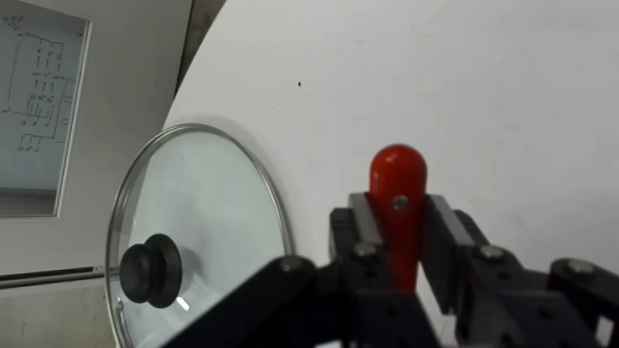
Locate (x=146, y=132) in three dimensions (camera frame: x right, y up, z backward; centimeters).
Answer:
(-52.3, 13.4, -162.6)

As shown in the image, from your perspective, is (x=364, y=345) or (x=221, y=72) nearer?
(x=364, y=345)

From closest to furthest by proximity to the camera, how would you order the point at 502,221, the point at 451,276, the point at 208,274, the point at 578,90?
the point at 451,276
the point at 578,90
the point at 502,221
the point at 208,274

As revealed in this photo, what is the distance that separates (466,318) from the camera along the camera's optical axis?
0.125 metres

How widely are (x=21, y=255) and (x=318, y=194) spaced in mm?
1357

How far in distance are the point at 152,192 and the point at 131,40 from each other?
1201 millimetres

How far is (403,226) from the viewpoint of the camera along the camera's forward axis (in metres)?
0.163

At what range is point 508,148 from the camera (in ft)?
0.905

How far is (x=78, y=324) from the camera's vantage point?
6.050ft

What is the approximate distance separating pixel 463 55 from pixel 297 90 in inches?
4.74

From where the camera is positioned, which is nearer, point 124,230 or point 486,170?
point 486,170

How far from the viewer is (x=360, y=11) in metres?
0.332

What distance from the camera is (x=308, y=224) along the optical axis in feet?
1.161

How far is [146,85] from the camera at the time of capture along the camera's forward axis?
1.589 metres

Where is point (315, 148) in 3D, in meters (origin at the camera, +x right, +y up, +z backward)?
(0.004, 0.018, -0.352)

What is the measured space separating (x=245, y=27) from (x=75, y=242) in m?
1.351

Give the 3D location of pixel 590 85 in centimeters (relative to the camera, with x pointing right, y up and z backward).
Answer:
(13.7, 4.3, -25.1)

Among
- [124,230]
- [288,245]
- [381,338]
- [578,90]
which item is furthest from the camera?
[124,230]

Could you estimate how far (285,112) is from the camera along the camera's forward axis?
37.0 cm

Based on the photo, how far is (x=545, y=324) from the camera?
9.6 centimetres

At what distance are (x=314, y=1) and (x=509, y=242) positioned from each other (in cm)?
20.6

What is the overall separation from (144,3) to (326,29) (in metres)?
1.332

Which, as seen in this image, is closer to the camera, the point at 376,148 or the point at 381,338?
the point at 381,338
